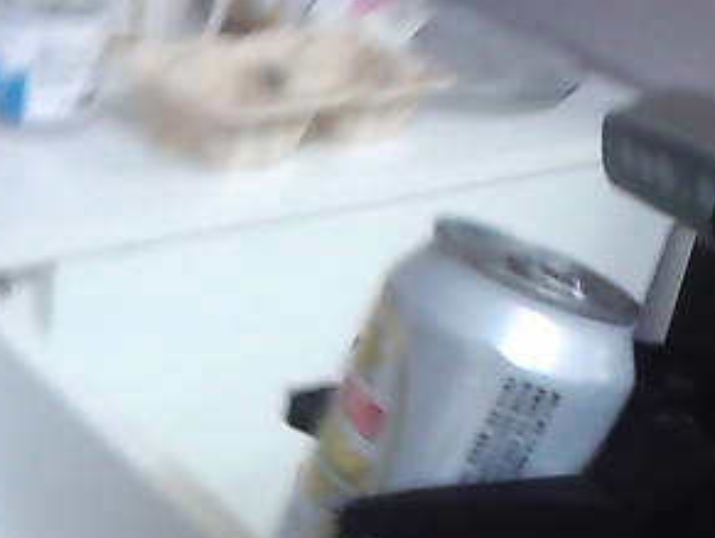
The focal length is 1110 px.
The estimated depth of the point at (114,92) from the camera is 0.660 meters.
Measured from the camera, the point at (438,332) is 0.250 meters away.
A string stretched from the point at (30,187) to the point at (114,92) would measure 0.124 meters.
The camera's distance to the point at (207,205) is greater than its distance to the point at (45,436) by 0.098 meters.
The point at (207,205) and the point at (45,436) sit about 0.156 meters from each other.
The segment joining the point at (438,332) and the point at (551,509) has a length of 0.048 meters.
